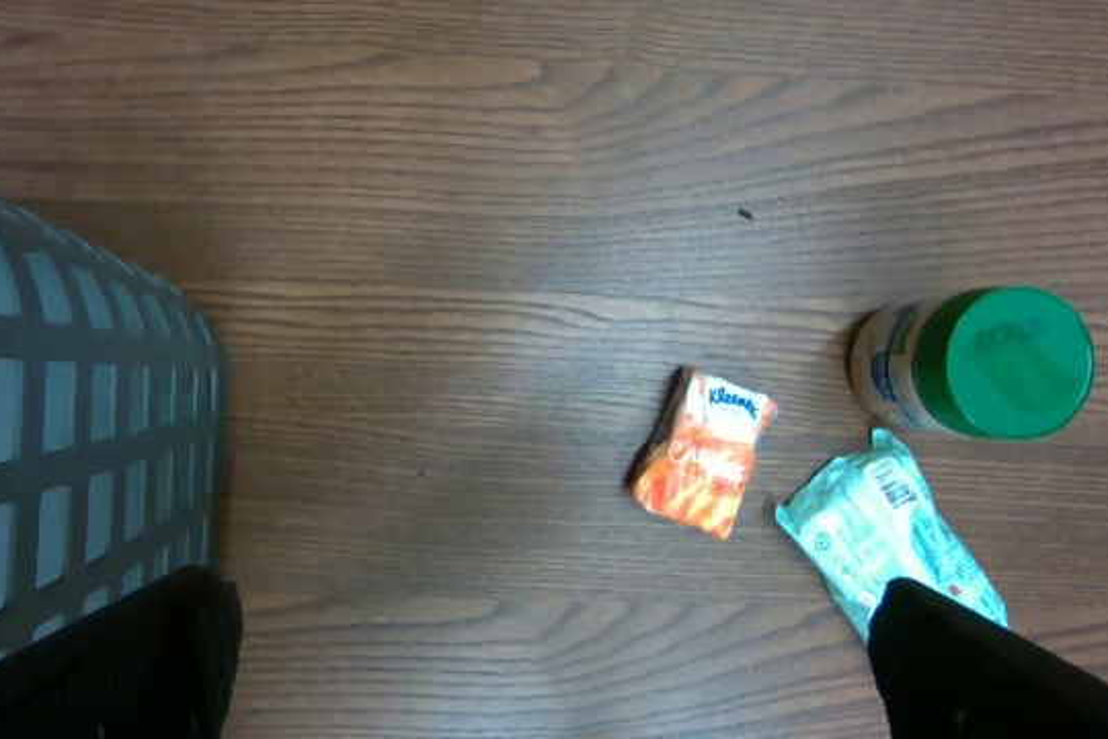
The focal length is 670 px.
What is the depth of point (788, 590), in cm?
36.0
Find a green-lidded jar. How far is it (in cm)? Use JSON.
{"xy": [973, 360], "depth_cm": 27.6}
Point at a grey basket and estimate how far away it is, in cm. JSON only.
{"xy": [62, 370], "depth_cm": 19.3}
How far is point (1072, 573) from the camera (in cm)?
36.7
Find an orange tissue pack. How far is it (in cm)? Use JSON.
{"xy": [700, 452], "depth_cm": 32.5}
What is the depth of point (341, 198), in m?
0.35
